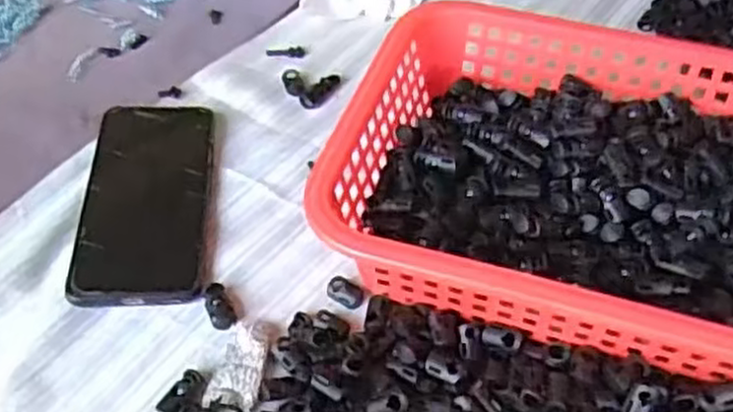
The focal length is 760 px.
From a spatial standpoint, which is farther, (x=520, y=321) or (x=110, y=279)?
(x=110, y=279)

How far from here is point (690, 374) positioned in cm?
37.1

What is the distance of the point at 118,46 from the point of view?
0.588m

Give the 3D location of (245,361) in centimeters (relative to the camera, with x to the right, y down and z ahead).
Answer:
(-6.4, 8.2, 40.1)

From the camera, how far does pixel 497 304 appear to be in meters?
0.385

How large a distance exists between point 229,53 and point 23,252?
217mm

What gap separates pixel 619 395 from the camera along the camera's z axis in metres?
0.368

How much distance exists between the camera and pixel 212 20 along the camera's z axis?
0.612 metres

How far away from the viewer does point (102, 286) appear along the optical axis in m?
0.431

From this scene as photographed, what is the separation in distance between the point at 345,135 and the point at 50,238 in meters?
0.194

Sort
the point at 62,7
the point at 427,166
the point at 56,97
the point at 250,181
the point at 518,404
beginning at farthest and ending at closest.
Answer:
1. the point at 62,7
2. the point at 56,97
3. the point at 250,181
4. the point at 427,166
5. the point at 518,404

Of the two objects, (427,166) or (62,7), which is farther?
(62,7)

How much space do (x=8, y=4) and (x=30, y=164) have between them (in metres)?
0.196

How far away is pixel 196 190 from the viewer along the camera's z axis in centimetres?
48.2

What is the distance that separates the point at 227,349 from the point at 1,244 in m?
0.162

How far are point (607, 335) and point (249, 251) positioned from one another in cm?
20.8

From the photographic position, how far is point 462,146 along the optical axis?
436 mm

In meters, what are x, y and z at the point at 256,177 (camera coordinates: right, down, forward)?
(-0.071, -0.018, 0.493)

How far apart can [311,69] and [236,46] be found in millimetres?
69

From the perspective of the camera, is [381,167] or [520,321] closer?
[520,321]

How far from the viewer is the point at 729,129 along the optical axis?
42.9 cm

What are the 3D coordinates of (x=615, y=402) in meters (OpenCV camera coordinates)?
(0.121, 0.096, 0.371)

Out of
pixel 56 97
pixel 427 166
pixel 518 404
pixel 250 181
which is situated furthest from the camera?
pixel 56 97
